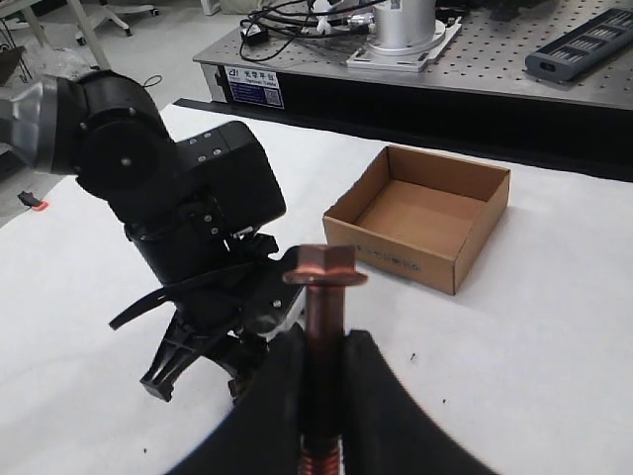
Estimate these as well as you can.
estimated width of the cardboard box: 16.3 cm
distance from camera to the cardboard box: 48.3 cm
